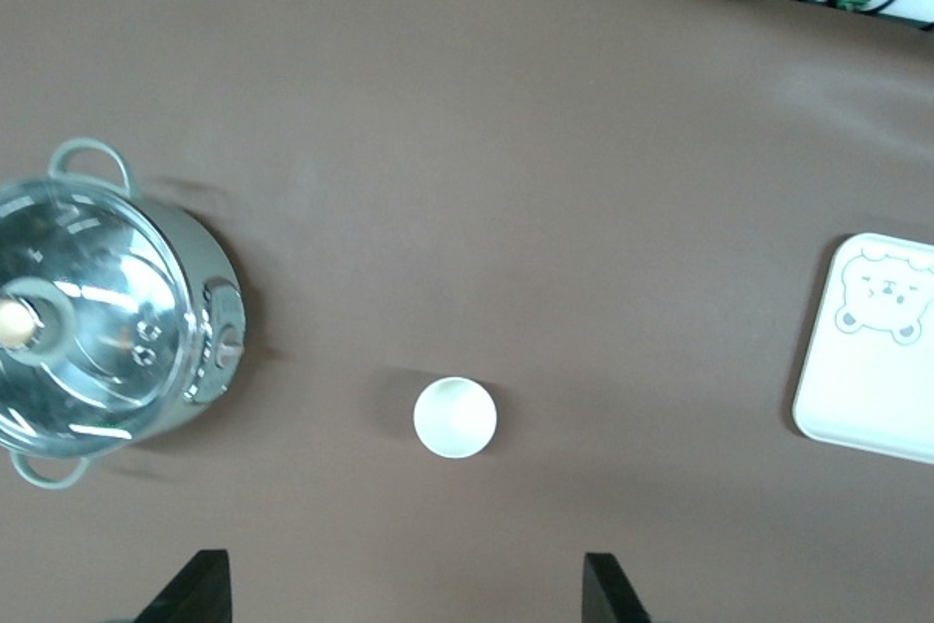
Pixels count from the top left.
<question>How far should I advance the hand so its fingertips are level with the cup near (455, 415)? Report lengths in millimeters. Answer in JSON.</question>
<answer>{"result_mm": 400}</answer>
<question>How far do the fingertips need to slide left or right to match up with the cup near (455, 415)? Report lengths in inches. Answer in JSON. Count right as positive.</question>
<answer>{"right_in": 0.8}</answer>
